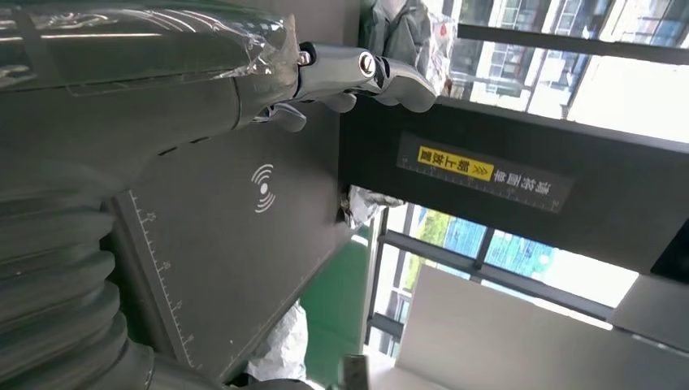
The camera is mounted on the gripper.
The distance from the camera to pixel (374, 107) comes out to 18 in.
